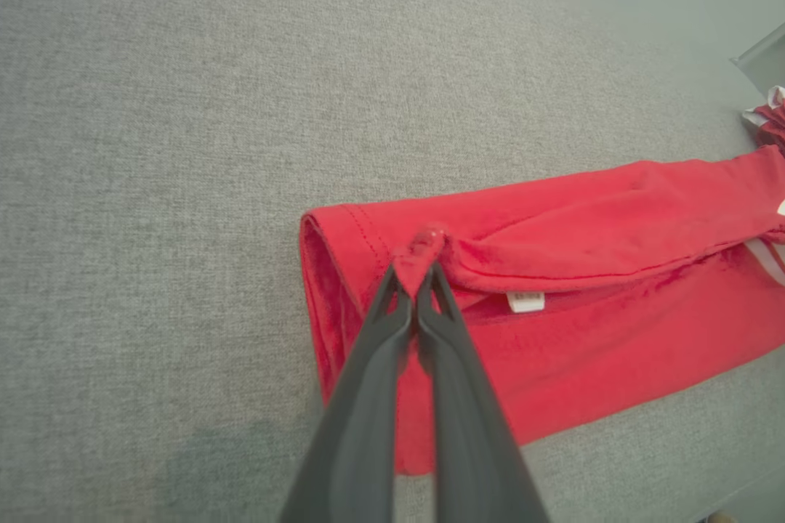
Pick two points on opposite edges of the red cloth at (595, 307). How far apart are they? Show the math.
Real size ≈ 13.1 cm
Opposite edges: (567, 176), (617, 410)
Apparent size = √((617 − 567)² + (410 − 176)²) = 239 px
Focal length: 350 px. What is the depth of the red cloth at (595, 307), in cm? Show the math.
Depth = focal length × real size / apparent size = 350 × 13.1 / 239 = 19.2 cm
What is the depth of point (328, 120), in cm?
17.4
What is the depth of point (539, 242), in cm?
16.4
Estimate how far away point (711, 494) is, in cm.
19.5
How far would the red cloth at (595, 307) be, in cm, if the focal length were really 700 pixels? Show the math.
Depth = focal length × real size / apparent size = 700 × 13.1 / 239 = 38.4 cm
